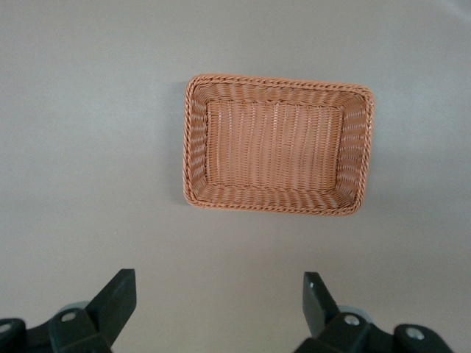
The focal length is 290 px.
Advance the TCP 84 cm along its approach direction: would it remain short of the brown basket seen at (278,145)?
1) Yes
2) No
2) No

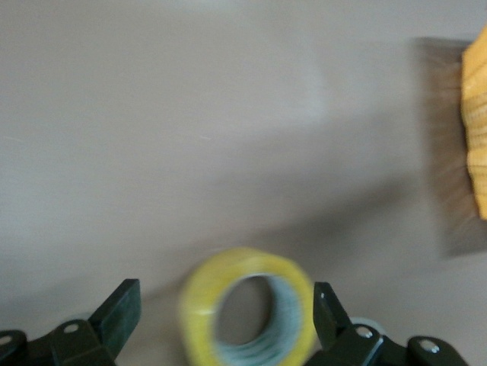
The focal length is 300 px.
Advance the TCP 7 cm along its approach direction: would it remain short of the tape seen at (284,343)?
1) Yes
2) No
1) Yes

